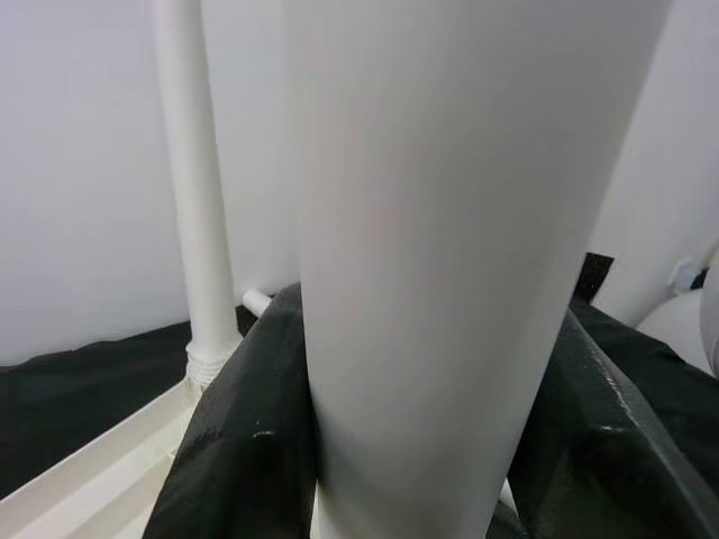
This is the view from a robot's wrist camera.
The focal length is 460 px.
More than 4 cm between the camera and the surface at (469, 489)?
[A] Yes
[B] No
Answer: A
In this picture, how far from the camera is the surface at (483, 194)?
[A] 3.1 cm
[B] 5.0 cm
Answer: B
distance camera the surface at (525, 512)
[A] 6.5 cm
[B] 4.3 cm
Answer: A
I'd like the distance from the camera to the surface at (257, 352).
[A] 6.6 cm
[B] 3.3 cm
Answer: A
